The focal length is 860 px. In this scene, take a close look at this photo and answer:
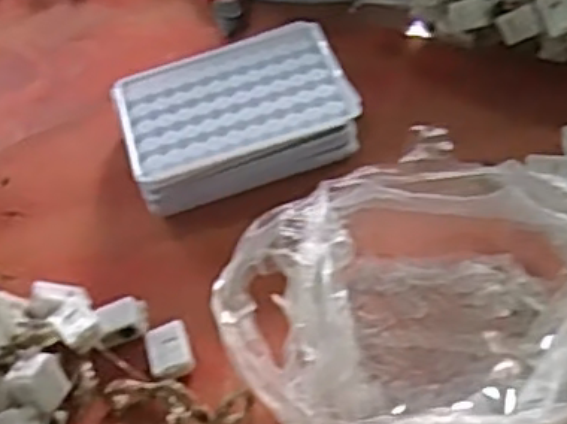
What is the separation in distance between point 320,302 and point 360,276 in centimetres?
7.4

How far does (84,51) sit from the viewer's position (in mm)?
639

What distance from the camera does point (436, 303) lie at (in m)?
0.461

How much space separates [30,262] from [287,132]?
168 millimetres

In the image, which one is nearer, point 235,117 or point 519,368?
point 519,368

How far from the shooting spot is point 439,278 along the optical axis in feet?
1.545

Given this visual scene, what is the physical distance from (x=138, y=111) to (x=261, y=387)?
0.203m

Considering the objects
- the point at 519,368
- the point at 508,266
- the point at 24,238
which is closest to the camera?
the point at 519,368

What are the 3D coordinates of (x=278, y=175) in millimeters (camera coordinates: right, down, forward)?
(-3, -22, 519)

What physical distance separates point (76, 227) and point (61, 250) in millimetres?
18

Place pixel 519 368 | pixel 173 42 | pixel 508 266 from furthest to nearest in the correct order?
pixel 173 42, pixel 508 266, pixel 519 368

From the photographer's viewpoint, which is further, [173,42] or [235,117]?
[173,42]

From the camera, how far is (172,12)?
25.76 inches

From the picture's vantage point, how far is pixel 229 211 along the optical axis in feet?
1.718

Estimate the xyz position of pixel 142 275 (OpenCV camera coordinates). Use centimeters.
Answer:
(-7.9, 3.6, 50.2)

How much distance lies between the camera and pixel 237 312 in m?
0.434

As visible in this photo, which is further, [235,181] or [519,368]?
[235,181]

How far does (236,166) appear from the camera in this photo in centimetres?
49.8

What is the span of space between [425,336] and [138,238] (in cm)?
18.1

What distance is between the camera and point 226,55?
546 millimetres

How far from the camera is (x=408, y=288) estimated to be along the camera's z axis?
0.469 m

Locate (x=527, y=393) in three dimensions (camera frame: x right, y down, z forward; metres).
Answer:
(0.118, 0.088, 0.407)

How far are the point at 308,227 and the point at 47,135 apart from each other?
0.235 meters
